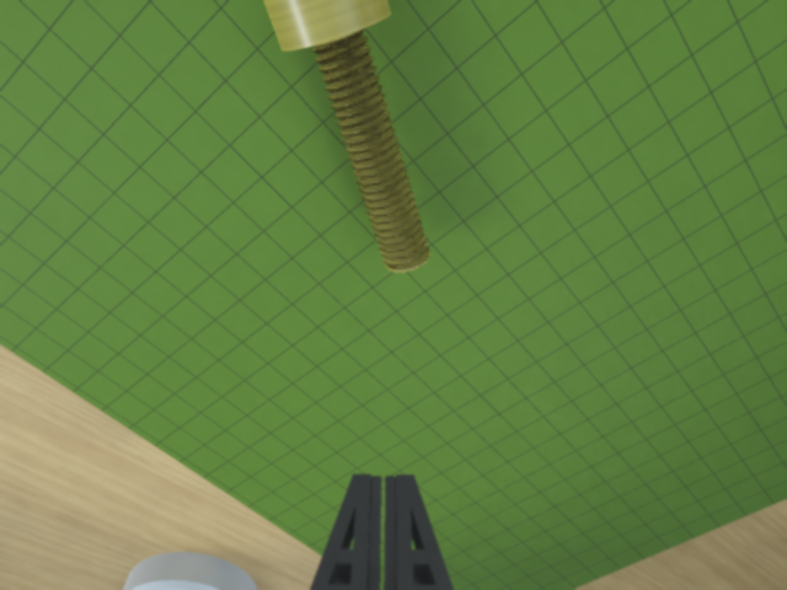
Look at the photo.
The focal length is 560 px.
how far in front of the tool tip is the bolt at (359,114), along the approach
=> 12.4cm from the fingertips.
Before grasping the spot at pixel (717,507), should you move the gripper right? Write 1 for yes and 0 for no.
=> 1
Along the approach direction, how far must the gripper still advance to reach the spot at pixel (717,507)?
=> 14.7cm along the approach axis.
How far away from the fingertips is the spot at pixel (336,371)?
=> My estimate: 17.9cm.
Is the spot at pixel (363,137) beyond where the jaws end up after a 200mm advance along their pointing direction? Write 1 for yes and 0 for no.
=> 0
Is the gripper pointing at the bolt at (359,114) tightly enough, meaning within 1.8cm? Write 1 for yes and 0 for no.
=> 0
